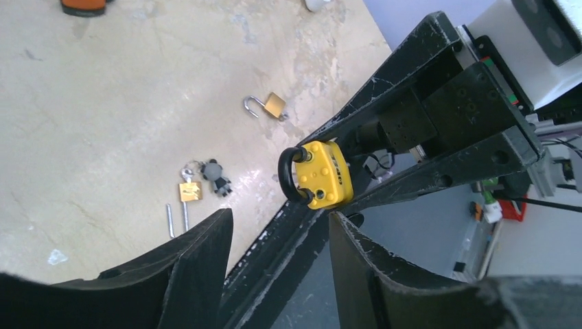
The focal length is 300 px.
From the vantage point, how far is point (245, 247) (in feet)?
1.513

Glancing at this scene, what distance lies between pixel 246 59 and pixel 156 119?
18.6 cm

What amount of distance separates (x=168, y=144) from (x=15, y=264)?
207 mm

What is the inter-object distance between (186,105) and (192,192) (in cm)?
12.9

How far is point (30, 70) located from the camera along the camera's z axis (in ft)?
1.093

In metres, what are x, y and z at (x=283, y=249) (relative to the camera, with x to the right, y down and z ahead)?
(-0.020, 0.139, 0.496)

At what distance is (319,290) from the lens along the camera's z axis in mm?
526

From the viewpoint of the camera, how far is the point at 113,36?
0.386 meters

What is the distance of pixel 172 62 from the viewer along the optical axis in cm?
42.7

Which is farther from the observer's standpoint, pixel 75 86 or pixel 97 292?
pixel 75 86

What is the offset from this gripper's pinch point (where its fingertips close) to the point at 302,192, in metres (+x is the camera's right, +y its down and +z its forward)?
(0.012, -0.008, 0.041)

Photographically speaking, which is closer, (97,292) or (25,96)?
(97,292)

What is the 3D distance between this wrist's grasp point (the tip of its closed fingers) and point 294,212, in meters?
0.375

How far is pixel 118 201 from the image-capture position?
0.369 metres

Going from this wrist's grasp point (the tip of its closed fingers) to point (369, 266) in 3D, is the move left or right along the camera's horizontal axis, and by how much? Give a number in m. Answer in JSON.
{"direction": "right", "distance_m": 0.028}

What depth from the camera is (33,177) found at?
324mm

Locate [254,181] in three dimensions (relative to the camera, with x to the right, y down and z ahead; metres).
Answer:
(-0.068, 0.024, 0.484)

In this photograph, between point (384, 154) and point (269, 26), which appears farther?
point (384, 154)

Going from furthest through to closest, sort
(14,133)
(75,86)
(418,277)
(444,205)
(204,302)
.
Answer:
(444,205) > (75,86) > (14,133) > (204,302) > (418,277)

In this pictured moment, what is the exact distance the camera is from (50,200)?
13.02 inches

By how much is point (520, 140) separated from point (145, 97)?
0.416m

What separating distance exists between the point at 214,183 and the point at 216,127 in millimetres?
88

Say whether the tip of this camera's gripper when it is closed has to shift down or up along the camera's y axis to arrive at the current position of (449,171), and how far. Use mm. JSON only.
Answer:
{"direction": "up", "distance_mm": 22}

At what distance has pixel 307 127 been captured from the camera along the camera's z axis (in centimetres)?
56.1

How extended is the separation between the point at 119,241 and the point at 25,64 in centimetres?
22.9

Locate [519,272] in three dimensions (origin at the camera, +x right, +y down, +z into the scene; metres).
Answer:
(1.816, 0.853, 2.360)

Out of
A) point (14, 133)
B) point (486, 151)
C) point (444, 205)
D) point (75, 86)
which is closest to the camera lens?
point (486, 151)
